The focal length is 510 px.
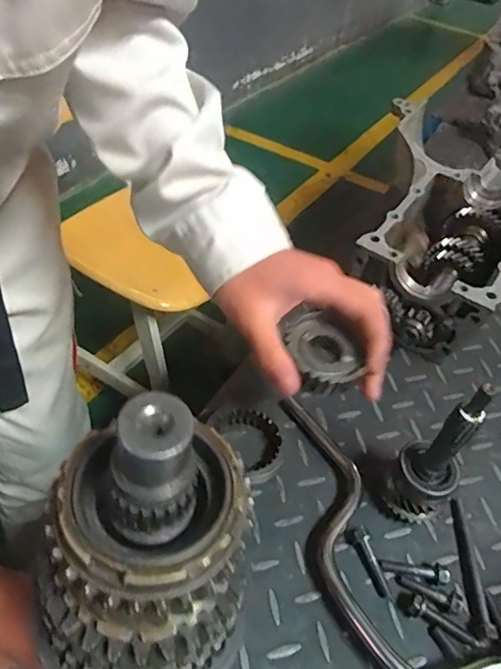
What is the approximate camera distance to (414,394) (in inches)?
19.47

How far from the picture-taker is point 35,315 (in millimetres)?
536

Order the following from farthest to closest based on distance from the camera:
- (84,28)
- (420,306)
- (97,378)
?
(97,378), (420,306), (84,28)

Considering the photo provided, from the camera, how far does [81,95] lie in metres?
0.35

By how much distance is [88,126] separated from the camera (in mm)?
354

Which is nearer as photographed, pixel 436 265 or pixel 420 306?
pixel 420 306

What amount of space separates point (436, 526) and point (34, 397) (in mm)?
437

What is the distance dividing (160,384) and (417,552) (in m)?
0.71

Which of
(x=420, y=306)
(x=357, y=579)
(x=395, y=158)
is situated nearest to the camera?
(x=357, y=579)

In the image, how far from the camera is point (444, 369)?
0.52 meters

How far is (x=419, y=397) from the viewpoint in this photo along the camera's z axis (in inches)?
19.40

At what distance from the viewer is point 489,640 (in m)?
0.35

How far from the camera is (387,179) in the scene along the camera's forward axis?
2.14m

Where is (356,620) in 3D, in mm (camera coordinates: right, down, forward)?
(71, 190, 341)

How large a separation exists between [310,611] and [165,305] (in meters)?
0.63

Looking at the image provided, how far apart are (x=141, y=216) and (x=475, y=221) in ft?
1.23

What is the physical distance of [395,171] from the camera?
213.7cm

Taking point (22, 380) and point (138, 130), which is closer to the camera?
point (138, 130)

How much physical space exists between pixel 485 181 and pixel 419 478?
0.36 m

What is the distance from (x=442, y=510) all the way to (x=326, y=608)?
0.12 m

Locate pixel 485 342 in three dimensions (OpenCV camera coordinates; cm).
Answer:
(25.5, 0.9, 55.5)

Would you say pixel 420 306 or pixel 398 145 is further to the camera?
pixel 398 145

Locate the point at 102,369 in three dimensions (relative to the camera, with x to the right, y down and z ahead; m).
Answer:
(-0.329, 0.078, 1.144)
